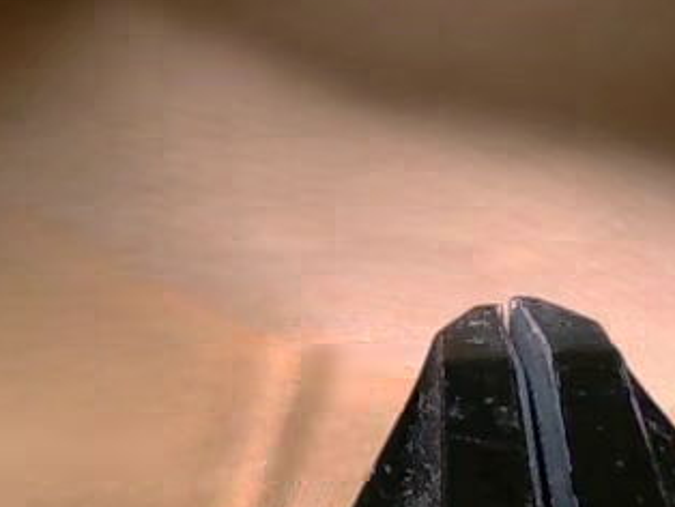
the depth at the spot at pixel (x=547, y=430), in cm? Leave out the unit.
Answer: 7.0
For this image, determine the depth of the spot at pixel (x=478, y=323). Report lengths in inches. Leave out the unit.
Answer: 3.4
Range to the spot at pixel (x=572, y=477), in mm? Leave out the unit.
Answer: 65
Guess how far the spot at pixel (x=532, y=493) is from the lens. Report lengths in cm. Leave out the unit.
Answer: 6.4
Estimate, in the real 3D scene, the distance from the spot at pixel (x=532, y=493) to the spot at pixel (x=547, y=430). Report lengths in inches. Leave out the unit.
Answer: 0.3
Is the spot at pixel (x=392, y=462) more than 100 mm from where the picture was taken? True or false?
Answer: False
